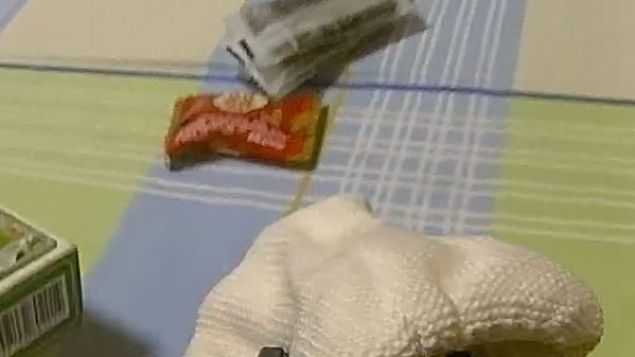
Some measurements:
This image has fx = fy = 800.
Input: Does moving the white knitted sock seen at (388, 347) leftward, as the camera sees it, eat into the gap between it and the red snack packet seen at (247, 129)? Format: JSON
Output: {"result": "yes"}
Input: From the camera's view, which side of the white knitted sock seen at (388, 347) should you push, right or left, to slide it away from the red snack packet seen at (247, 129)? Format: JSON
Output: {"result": "left"}
